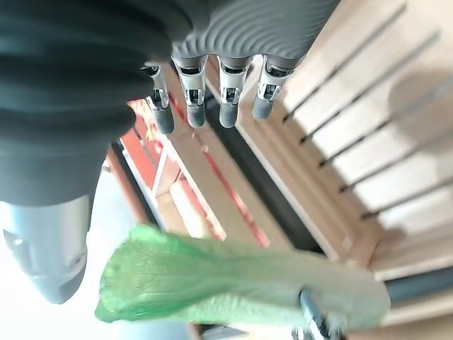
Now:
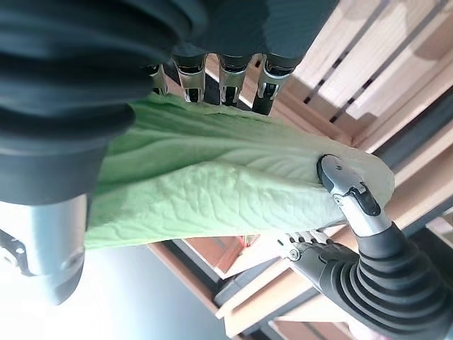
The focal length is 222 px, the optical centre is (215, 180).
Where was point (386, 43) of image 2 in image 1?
[437, 173]
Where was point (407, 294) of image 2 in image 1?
out of view
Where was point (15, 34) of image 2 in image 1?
on the gripper
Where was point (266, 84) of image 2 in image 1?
on the gripper
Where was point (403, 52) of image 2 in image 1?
[451, 188]
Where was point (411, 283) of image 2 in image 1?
out of view
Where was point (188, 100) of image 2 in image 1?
on the gripper
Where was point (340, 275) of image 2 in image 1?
out of view
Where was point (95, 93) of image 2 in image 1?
on the gripper
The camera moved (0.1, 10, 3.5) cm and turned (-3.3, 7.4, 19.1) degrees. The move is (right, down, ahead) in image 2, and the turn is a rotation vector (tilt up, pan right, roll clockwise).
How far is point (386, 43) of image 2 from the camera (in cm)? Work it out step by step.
Match in image 1: (437, 173)
Lens distortion: small
Without the rotation = (437, 173) rotated by (3.3, -7.4, -19.1) degrees = (374, 101)
Disparity in y = 101 - 43 = 58 px
Pixels from centre = 101 - 180 = -79 px
Depth = (focal length * move down - pixels from centre * move ahead) / disparity = (222 * 10 - (-79) * 3.5) / 58 = (2220 - (-276.5)) / 58 = 2496.5 / 58 = 43.0 cm
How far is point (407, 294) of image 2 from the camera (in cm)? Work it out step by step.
Match in image 1: out of view, so can't triangulate
Estimated depth ~ 14.6 cm
